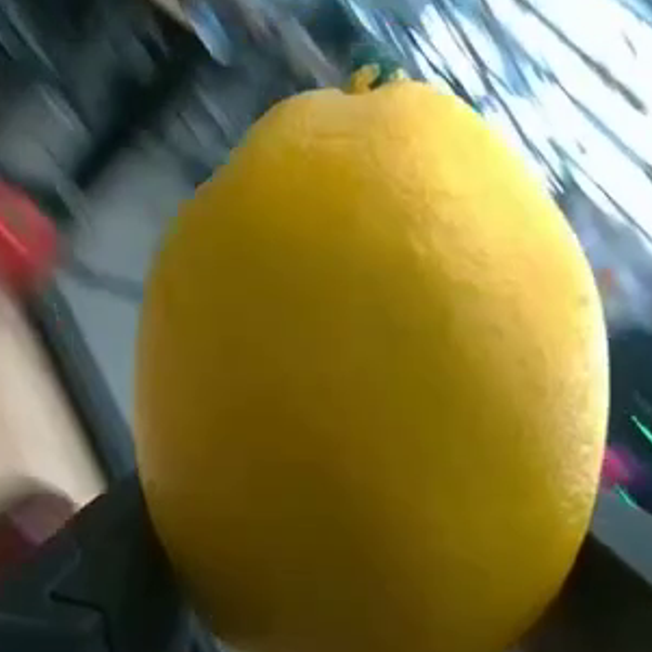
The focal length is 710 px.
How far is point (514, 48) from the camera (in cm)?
369.7
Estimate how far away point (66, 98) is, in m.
3.592
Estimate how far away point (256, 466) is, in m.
0.071
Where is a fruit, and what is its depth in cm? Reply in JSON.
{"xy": [375, 364], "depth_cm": 6.8}
